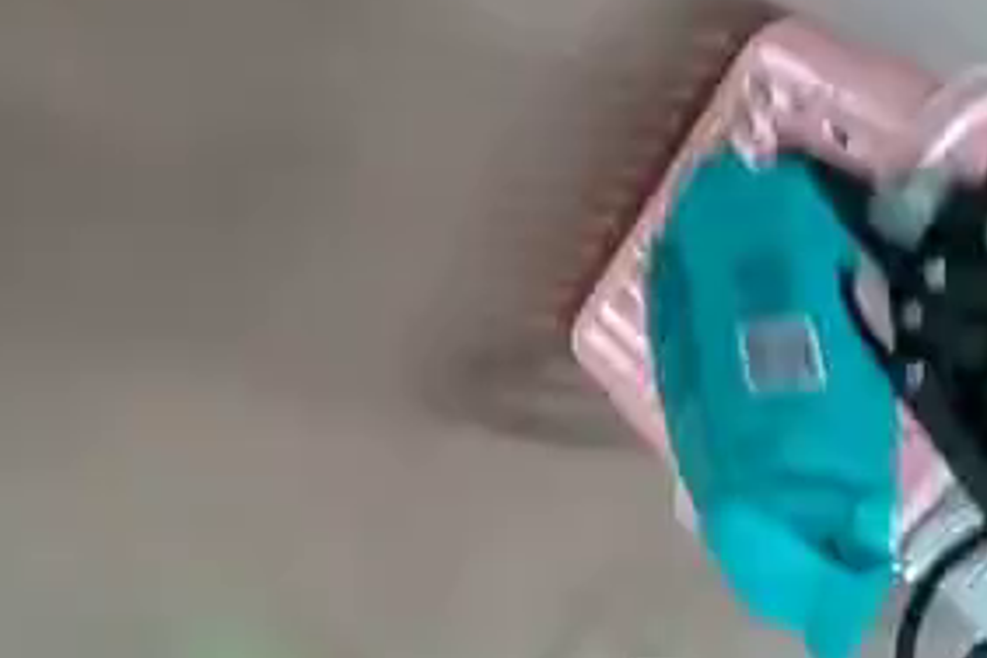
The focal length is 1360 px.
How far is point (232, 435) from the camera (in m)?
0.731
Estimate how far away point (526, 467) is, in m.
0.857
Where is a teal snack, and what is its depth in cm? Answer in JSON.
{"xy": [771, 383], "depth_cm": 40.1}
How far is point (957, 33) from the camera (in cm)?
82.8
